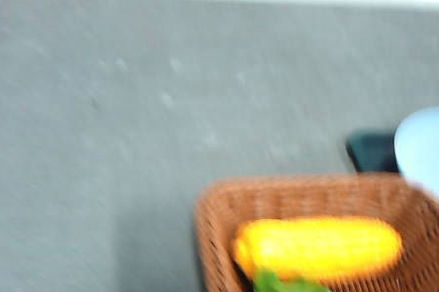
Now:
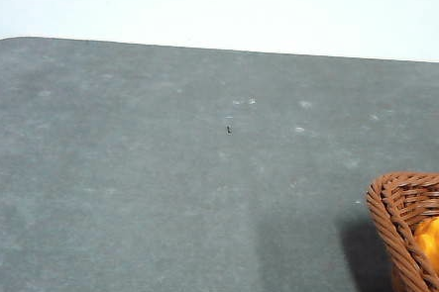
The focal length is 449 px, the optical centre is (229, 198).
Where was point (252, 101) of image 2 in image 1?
[120, 62]
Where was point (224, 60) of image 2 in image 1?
[94, 3]
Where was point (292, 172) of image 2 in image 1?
[154, 153]
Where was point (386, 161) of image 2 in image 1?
[243, 132]
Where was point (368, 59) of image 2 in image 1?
out of view
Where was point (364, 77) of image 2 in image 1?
[237, 22]
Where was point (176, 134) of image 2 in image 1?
[39, 113]
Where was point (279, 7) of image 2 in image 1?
out of view
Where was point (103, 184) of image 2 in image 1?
out of view
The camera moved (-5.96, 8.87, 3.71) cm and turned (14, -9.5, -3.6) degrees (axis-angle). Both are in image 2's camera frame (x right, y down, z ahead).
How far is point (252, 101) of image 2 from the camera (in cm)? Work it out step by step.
Match in image 1: (120, 62)
Lens distortion: small
With the camera's turn undone = (120, 62) rotated by (-14, 9.5, 3.6) degrees = (204, 174)
Shift in y = 174 - 101 = 73 px
Pixels from centre = 174 - 198 = -24 px
Depth = (focal length * move down - pixels from centre * move ahead) / shift = (449 * 8.87 - (-24) * 3.71) / 73 = (3982.63 - (-89.04)) / 73 = 4071.67 / 73 = 55.8 cm
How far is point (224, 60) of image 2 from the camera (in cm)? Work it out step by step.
Match in image 1: (94, 3)
Lens distortion: small
With the camera's turn undone = (94, 3) rotated by (-14, 9.5, 3.6) degrees = (187, 122)
Shift in y = 122 - 60 = 62 px
Pixels from centre = 122 - 198 = -76 px
Depth = (focal length * move down - pixels from centre * move ahead) / shift = (449 * 8.87 - (-76) * 3.71) / 62 = (3982.63 - (-281.96)) / 62 = 4264.59 / 62 = 68.8 cm
